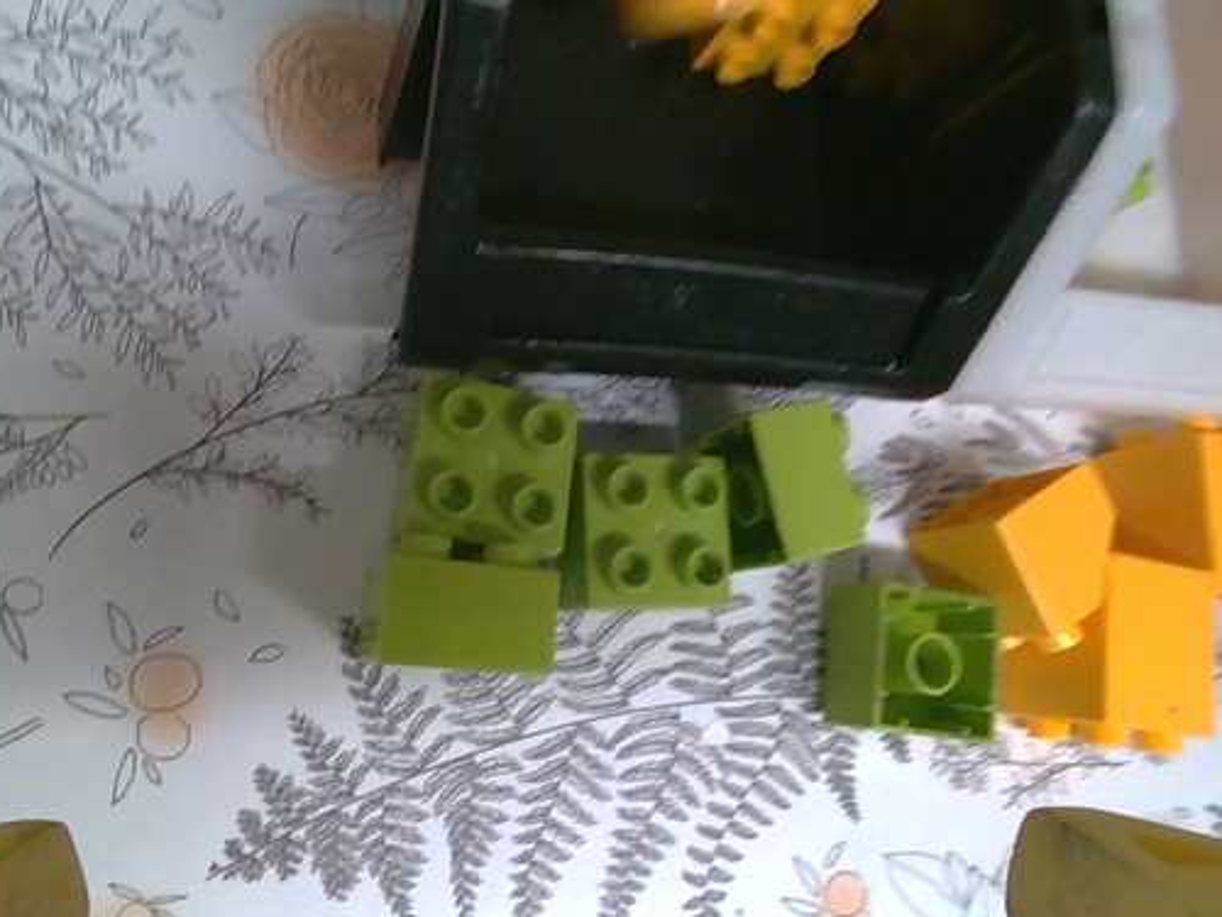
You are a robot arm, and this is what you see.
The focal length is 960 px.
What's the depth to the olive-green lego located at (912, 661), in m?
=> 0.213 m or so.
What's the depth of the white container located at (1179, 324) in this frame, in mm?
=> The depth is 212 mm.
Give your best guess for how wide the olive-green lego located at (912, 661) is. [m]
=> 0.037 m
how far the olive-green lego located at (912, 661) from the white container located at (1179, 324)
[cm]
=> Looks like 9.7 cm.
